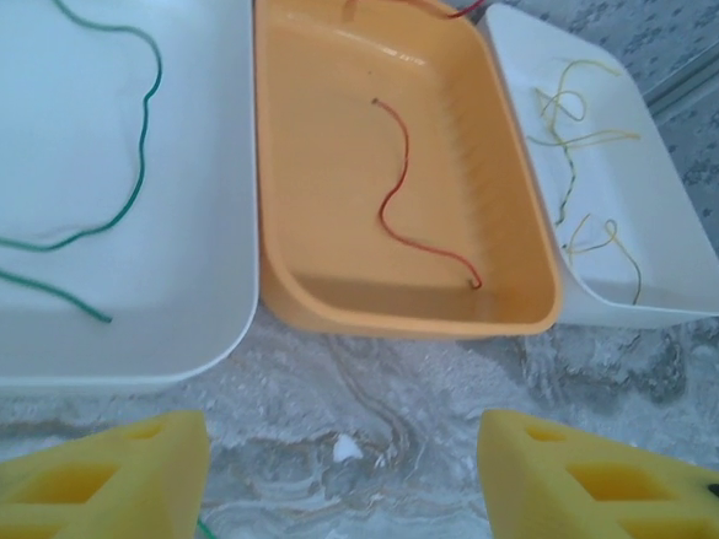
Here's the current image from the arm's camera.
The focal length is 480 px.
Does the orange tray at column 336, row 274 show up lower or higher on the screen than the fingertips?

Higher

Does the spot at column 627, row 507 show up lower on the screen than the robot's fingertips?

Yes

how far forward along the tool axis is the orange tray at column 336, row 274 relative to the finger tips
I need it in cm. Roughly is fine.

About 26 centimeters

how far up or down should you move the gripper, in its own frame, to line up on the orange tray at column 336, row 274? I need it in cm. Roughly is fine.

Down 10 centimeters

